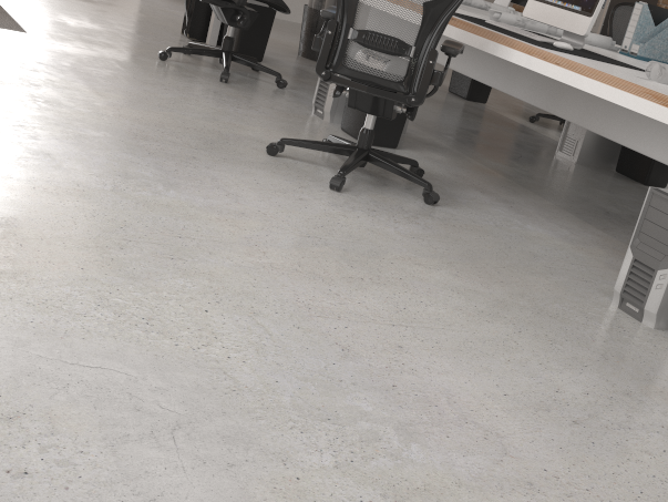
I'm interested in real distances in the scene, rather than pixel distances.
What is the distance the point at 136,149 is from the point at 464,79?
4408mm

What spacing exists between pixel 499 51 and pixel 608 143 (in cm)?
237

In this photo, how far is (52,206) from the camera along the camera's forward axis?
306cm

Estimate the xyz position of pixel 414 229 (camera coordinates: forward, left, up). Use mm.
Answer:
(3814, -316, 82)

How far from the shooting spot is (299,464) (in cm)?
198

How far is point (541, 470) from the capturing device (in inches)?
86.2

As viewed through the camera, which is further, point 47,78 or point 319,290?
point 47,78

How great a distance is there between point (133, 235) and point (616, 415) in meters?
1.49

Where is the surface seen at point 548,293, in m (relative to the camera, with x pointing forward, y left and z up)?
(3.47, -0.77, -0.15)

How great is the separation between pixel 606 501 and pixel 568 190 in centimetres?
343

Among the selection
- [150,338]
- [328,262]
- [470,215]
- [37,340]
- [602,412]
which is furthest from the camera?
[470,215]

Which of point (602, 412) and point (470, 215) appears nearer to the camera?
point (602, 412)

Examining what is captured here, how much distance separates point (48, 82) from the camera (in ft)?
15.2

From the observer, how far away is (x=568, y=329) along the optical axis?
3.14 meters

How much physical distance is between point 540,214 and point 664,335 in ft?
4.51

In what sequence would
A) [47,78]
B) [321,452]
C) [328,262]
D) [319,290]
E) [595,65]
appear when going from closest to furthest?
[321,452]
[319,290]
[328,262]
[595,65]
[47,78]

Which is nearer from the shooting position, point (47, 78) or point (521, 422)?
point (521, 422)

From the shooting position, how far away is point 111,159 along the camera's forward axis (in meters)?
3.70

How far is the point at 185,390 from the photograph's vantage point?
7.08 feet

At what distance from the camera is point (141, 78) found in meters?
5.29

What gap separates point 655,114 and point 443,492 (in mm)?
1961

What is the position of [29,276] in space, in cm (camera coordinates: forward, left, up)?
(253, 76, -6)

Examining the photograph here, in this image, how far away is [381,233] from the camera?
144 inches
